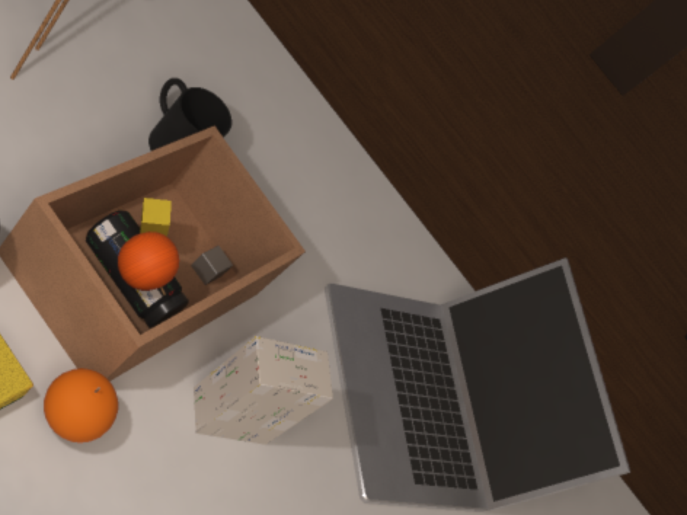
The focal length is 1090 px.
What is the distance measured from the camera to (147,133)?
4.870 ft

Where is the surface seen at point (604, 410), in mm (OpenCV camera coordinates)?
(345, 204, 1472)

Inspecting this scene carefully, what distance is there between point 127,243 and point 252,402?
0.230 m

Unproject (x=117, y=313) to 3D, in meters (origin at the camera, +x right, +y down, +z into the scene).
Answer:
(-0.243, 0.060, 1.158)

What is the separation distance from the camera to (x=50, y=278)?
1.203 metres

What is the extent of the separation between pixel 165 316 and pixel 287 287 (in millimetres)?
253

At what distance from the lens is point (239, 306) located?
1.428 m

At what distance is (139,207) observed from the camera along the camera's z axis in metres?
1.405

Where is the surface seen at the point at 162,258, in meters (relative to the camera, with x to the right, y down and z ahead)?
(-0.205, 0.001, 1.220)

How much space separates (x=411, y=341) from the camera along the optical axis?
5.149 ft

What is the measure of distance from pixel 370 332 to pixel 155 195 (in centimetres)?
35.7

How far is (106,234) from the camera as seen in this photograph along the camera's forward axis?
4.213ft

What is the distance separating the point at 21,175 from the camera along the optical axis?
1322 millimetres

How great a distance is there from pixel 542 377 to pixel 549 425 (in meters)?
0.069

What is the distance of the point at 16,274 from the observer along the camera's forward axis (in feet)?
4.065

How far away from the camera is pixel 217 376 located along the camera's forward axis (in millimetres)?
1274

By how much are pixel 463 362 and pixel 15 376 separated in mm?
694
